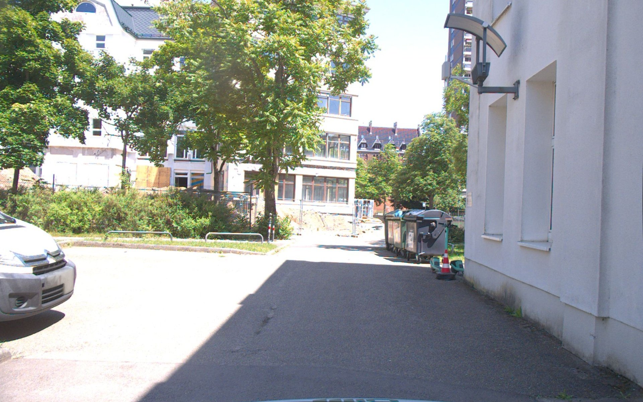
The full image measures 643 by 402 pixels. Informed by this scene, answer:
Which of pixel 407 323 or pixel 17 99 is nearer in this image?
pixel 407 323

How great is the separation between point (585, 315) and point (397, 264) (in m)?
8.52

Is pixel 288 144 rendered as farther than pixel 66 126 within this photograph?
Yes

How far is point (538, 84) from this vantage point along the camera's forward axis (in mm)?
7695

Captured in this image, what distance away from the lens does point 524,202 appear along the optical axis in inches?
309

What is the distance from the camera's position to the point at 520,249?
7973 mm

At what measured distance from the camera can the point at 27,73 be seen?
2213 centimetres

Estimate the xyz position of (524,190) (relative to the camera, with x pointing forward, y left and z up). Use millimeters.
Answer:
(7864, -2883, 102)

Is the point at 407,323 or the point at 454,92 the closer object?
the point at 407,323

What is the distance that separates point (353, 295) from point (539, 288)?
302 cm

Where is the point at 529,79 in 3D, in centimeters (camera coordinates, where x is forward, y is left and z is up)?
(784, -294, 164)

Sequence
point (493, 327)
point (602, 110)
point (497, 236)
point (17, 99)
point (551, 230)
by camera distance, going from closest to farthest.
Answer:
point (602, 110), point (493, 327), point (551, 230), point (497, 236), point (17, 99)

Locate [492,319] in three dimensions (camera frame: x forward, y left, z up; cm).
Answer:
(751, -229, -161)

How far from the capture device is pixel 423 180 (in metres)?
62.4

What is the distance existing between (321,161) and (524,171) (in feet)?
150

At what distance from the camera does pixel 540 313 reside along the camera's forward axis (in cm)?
713

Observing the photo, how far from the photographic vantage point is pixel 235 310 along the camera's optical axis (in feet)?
24.8

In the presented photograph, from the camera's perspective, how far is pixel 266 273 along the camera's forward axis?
37.3ft

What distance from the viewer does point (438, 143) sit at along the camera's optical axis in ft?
206

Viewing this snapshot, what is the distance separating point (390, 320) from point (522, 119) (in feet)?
11.5

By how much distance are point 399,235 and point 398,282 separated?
6.16 meters

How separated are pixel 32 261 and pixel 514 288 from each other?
6527mm

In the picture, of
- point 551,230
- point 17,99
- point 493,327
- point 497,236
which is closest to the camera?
point 493,327
